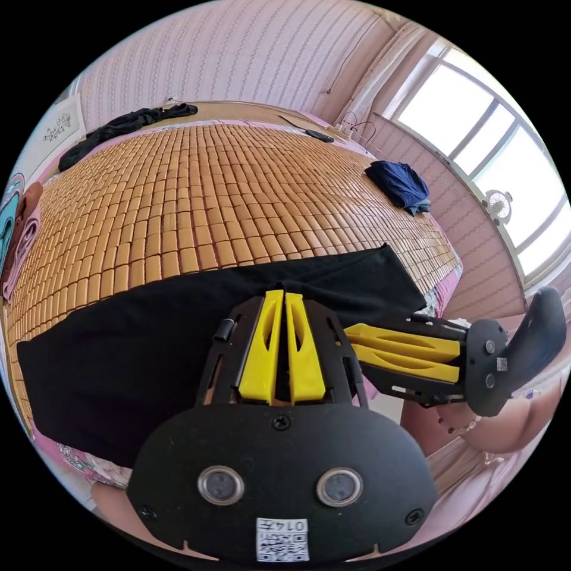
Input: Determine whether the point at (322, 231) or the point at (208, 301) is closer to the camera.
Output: The closer one is the point at (208, 301).
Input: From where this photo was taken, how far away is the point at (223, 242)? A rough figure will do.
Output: Close to 25 centimeters.
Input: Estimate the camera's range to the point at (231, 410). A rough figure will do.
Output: 5 centimeters, roughly.
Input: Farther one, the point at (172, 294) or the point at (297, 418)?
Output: The point at (172, 294) is the more distant one.
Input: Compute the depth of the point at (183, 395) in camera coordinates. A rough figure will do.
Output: I'd say 14 centimeters.
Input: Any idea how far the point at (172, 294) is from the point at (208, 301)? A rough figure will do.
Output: approx 5 centimeters
